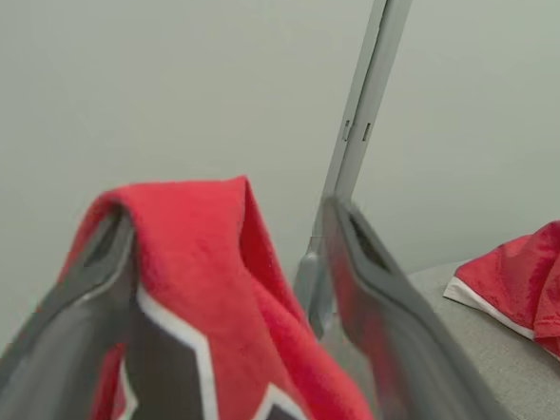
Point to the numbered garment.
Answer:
[222,388]

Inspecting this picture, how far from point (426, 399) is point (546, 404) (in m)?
0.494

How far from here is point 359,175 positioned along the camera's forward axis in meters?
0.898

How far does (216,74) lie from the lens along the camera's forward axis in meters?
0.629

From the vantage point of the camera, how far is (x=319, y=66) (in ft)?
2.409

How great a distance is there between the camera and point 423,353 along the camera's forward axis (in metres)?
0.080

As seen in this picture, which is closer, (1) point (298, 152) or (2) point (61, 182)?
(2) point (61, 182)

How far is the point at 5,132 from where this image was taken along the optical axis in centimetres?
49.7

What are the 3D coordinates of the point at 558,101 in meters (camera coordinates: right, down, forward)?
(0.684, -0.271, 1.210)

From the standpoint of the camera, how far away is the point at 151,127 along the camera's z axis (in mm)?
606

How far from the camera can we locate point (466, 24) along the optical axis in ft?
2.906

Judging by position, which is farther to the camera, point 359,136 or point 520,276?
point 359,136

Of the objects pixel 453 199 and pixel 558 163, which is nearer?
pixel 453 199

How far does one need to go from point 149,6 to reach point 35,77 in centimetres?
16.0

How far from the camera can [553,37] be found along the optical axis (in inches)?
42.29

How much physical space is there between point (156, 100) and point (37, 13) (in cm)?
17.7

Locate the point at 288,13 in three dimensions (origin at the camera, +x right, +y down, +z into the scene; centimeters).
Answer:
(1.3, -28.2, 65.7)

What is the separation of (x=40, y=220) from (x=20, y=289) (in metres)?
0.104
